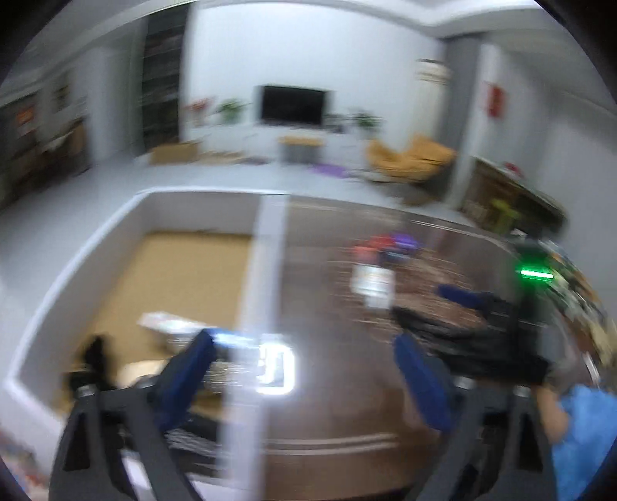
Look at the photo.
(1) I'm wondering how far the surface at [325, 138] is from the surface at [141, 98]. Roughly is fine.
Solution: I'd say 2744 mm.
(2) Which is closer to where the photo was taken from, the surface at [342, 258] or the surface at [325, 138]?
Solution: The surface at [342, 258] is closest.
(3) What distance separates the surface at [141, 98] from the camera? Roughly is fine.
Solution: 2145 mm from the camera.
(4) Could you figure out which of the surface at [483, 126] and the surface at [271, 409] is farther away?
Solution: The surface at [483, 126] is deeper.
